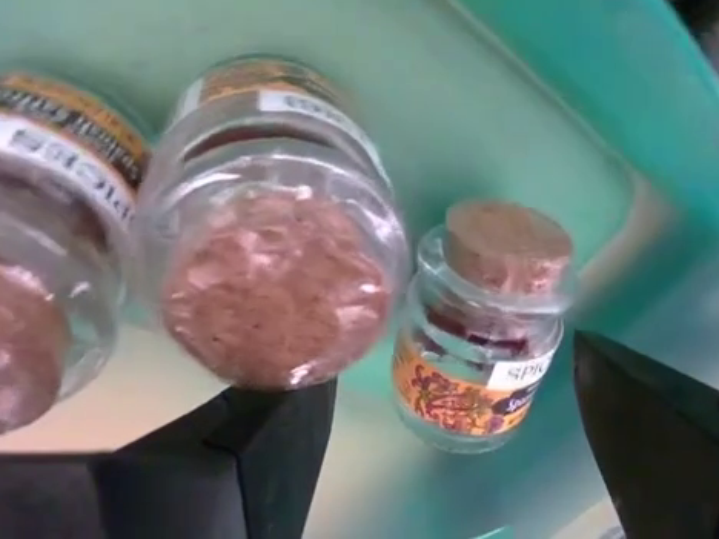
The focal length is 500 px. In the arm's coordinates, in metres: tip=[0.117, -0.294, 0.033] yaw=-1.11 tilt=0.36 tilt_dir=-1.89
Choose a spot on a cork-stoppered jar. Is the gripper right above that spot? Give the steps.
Cork-stoppered jar: pixel (481, 327)
Spot straight below the gripper: (445, 328)
Error right in the image ≈ 0.007 m
Error up in the image ≈ 0.002 m
Image right, in the arm's axes = (cos(yaw), sin(yaw)) = (cos(-1.11), sin(-1.11)) = (0.445, -0.896)
Image up, in the arm's axes = (-sin(yaw), cos(yaw)) = (0.896, 0.445)
Move = error right * image right + error up * image up = 0.007 * (0.445, -0.896) + 0.002 * (0.896, 0.445) = (0.005, -0.005) m
Target = tip + move = (0.117, -0.294) + (0.005, -0.005) = (0.122, -0.299) m
Length of the move = sqrt(0.005^2 + (-0.005)^2) = 0.007 m
Lined up (within 0.02 m)? 0.007 < 0.02, so yes
